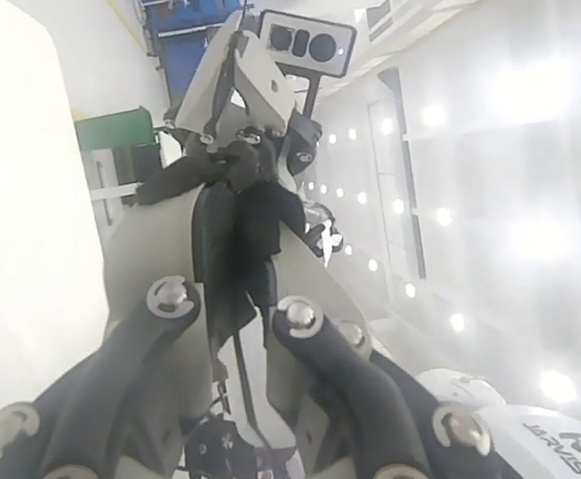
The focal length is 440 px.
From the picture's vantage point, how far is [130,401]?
0.251 ft

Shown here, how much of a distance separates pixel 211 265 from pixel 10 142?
1.908 feet

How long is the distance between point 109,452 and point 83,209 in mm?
820

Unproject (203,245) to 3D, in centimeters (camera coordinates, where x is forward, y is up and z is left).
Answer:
(10.9, -0.1, 2.2)

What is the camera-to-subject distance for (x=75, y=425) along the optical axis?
7.0 centimetres

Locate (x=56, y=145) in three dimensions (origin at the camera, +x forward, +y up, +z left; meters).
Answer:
(0.708, 0.161, 0.400)

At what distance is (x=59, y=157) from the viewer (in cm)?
70.9

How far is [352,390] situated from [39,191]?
67.0cm

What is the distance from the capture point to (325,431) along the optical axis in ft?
0.28

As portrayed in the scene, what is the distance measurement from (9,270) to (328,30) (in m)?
0.46

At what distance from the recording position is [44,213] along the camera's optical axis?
0.63 metres

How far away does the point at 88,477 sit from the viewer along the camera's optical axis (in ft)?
0.21

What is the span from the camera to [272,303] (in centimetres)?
10.4

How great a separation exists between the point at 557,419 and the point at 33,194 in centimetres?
68.9

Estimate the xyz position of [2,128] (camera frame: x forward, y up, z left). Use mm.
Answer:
(538, 146, 379)

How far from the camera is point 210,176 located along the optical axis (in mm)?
125

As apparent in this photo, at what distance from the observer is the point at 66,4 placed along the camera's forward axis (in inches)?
107.27
